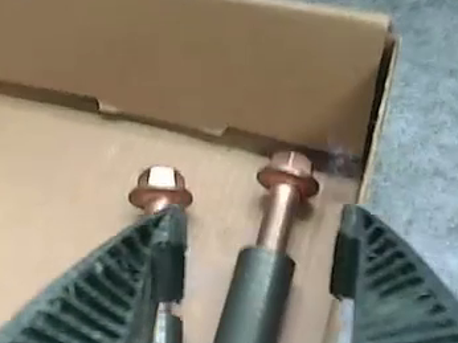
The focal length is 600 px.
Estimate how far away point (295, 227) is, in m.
0.195
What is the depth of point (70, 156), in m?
0.218
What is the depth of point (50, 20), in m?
0.208
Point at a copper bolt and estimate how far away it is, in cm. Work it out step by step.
Position in the image: (162, 187)
Opposite edges: (129, 195), (184, 182)
Apparent size = √((184 − 129)² + (195 − 182)²) = 57 px
True size ≈ 1.8 cm
Depth = focal length × true size ÷ apparent size = 600 × 1.8 ÷ 57 = 18.9 cm
